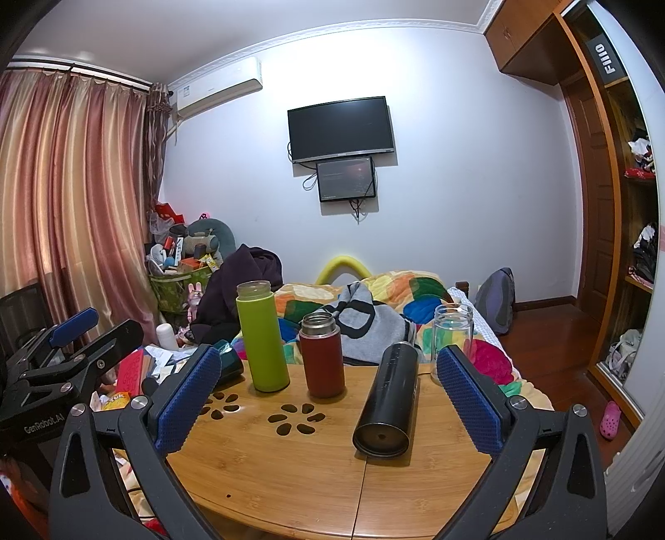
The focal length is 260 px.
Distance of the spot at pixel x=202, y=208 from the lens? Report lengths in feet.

I'd estimate 7 ft.

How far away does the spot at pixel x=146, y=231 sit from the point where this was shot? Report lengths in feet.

6 ft, roughly.

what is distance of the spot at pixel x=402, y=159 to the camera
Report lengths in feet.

I'd say 5 ft.

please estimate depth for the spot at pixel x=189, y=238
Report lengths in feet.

Estimated at 6 ft.

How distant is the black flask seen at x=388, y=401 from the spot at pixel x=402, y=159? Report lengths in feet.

About 6 ft.

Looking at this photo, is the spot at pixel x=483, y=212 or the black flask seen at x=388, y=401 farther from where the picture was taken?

The spot at pixel x=483, y=212 is the more distant one.

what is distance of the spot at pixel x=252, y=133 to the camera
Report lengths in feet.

6 ft.

